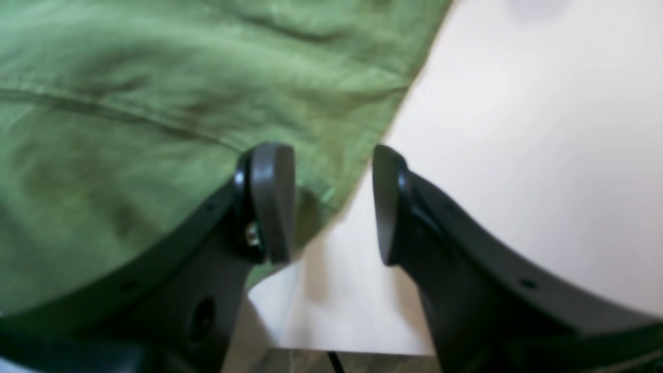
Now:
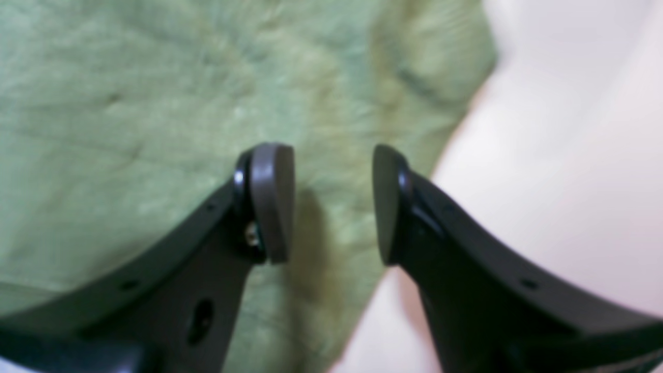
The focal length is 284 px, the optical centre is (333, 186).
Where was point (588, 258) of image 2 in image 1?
[567, 113]
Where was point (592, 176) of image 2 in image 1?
[575, 31]
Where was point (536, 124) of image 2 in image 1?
out of view
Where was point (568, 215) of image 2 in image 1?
[551, 68]
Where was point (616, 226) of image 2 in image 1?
[594, 86]
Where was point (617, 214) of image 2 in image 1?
[596, 74]
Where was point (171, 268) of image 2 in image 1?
on the gripper
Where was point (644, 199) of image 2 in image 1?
[621, 63]
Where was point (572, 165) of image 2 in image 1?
[556, 16]
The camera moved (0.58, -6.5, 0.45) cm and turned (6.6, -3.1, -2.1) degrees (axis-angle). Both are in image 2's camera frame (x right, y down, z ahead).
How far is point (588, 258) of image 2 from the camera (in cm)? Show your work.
Match in image 1: (567, 113)
Lens distortion: small
With the camera's turn undone = (567, 113) rotated by (-6.6, 3.1, 2.1) degrees = (591, 153)
Shift in y = 153 − 258 = -105 px
Pixels from centre = 153 − 186 = -33 px
Depth = (focal length × move down − pixels from centre × move ahead) ÷ shift = (284 × (-6.5) − (-33) × 0.45) ÷ (-105) = (-1846 − (-14.85)) ÷ (-105) = -1831.15 ÷ (-105) = 17.4 cm
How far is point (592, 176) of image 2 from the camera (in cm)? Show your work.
Match in image 1: (575, 31)
Lens distortion: small
With the camera's turn undone = (575, 31) rotated by (-6.6, 3.1, 2.1) degrees = (594, 74)
Shift in y = 74 − 176 = -102 px
Pixels from centre = 74 − 186 = -112 px
Depth = (focal length × move down − pixels from centre × move ahead) ÷ shift = (284 × (-6.5) − (-112) × 0.45) ÷ (-102) = (-1846 − (-50.4)) ÷ (-102) = -1795.6 ÷ (-102) = 17.6 cm
